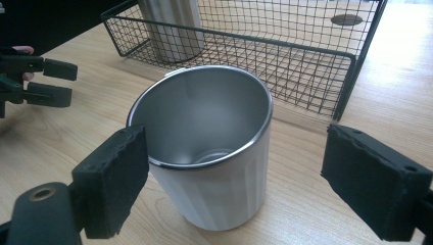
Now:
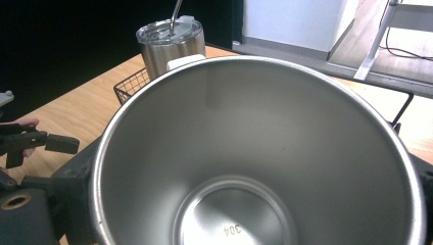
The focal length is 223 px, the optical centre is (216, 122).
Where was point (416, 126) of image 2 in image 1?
[407, 24]
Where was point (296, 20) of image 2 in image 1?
out of view
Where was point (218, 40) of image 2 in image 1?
hidden
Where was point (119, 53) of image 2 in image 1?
hidden
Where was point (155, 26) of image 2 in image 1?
out of view
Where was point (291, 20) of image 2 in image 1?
out of view
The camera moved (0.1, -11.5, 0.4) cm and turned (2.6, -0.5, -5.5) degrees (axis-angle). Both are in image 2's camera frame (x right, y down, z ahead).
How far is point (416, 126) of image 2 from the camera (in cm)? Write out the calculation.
In image 1: (407, 24)
Lens distortion: small
Corrected for the turn = (407, 24) rotated by (-2.6, 0.5, 5.5) degrees = (415, 54)
Disparity in y = 54 - 126 = -72 px
Pixels from centre = 54 - 122 = -68 px
Depth = (focal length · move down - pixels from centre · move ahead) / disparity = (223 · (-11.5) - (-68) · 0.4) / (-72) = (-2564.5 - (-27.2)) / (-72) = -2537.3 / (-72) = 35.2 cm
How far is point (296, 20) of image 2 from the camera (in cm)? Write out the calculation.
In image 1: out of view, so can't triangulate
Estimated depth ≈ 168.0 cm
